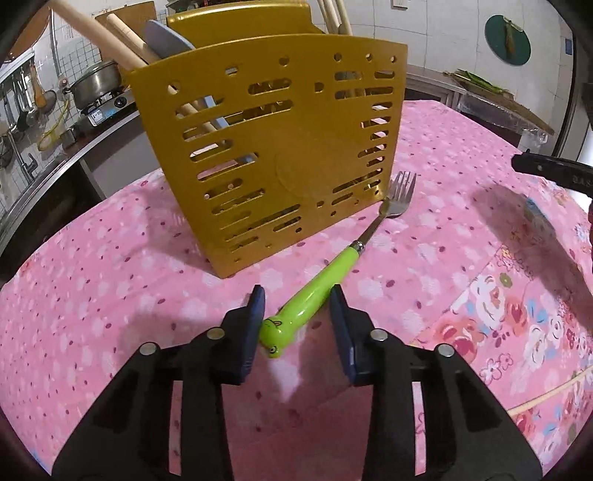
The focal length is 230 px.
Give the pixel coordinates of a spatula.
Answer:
(167, 37)

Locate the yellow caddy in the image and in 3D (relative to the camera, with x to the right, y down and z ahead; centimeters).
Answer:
(274, 148), at (-1.0, -4.2, 10.3)

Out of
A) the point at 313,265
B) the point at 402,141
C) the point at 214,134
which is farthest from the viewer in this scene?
the point at 402,141

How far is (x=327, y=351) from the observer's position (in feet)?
0.357

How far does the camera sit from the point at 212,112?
0.076 meters

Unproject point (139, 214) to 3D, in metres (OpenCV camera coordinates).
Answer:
(-0.157, -0.021, 0.190)

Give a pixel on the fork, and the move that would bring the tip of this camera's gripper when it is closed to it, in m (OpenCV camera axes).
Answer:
[322,285], offset (0.015, -0.007, -0.005)

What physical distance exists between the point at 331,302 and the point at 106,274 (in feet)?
0.603

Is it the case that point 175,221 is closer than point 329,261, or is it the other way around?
point 329,261

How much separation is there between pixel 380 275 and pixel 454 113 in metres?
0.480

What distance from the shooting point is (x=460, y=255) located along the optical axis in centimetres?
14.0

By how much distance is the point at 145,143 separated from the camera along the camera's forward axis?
0.751 m

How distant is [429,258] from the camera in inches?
5.58

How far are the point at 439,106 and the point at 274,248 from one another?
0.507m

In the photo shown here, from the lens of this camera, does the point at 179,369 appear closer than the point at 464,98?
Yes

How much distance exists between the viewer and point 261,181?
11.2 centimetres

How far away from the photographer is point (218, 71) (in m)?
0.065

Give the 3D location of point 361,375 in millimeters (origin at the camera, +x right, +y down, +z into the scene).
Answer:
(21, 45, 62)

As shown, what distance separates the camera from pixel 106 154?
59.5 cm
